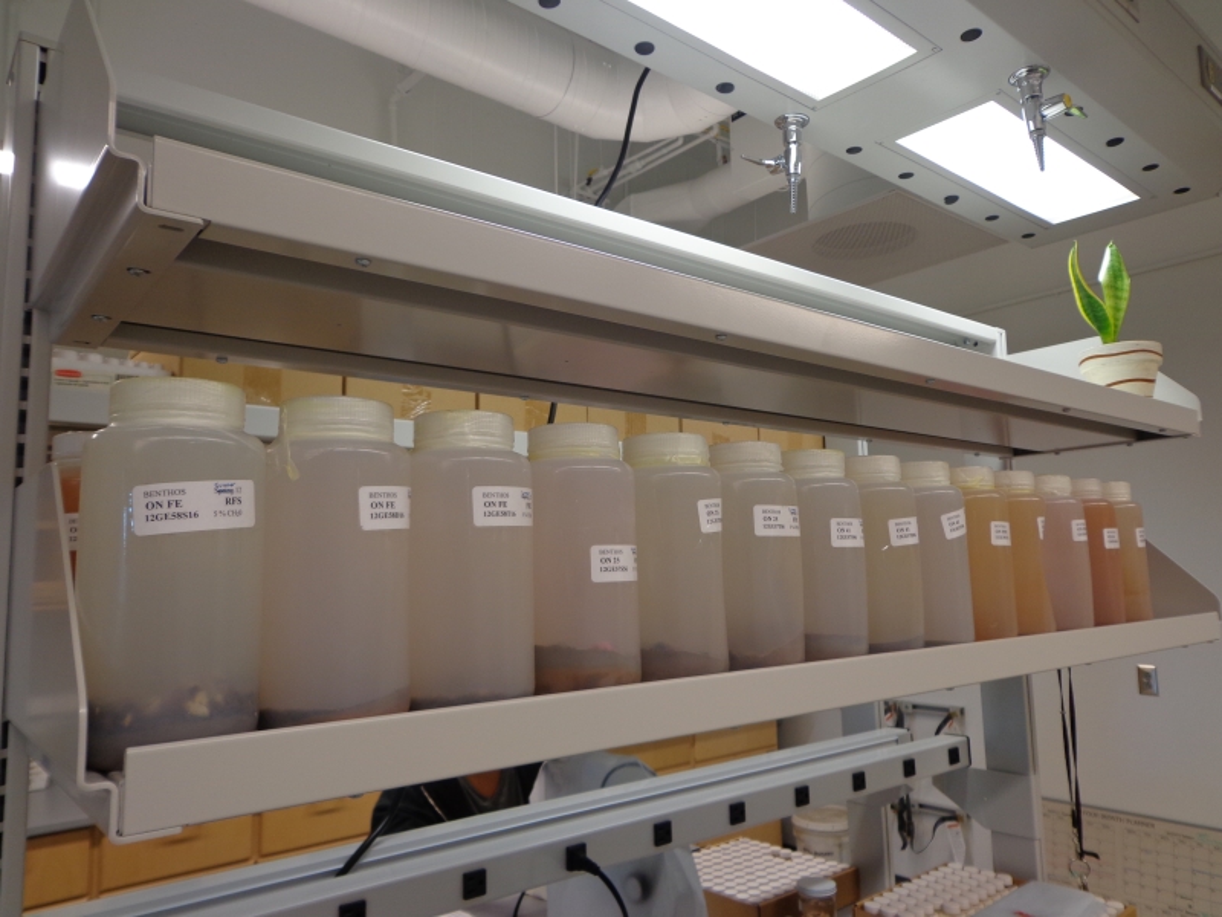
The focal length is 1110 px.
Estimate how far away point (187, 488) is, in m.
0.592
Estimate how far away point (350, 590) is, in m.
0.626
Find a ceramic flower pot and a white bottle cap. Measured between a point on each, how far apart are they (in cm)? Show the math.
Ceramic flower pot: pixel (1123, 366), depth ≈ 118.3 cm
White bottle cap: pixel (177, 402), depth ≈ 60.2 cm
Difference across the image ≈ 78.3 cm
Depth difference = 118.3 − 60.2 = 58.1 cm
Total distance = √(difference across the image² + depth difference²) = √(78.3² + 58.1²) = 97.5 cm
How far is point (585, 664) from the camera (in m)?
0.693
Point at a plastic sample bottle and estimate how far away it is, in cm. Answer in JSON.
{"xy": [168, 567], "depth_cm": 58.9}
